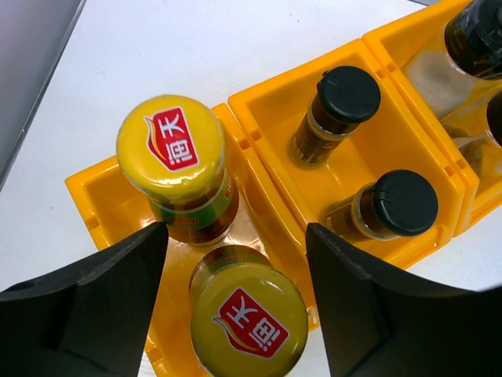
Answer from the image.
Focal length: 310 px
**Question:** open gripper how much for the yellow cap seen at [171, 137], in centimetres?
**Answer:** Roughly 3.2 cm

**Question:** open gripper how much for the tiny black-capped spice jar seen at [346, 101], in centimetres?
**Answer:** Roughly 3.8 cm

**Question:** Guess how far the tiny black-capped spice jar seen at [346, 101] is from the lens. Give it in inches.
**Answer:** Roughly 7.6 in

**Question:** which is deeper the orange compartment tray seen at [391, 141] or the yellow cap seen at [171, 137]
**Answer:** The orange compartment tray

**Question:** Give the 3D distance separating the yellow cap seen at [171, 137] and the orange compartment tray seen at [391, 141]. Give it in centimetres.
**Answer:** Roughly 21.7 cm

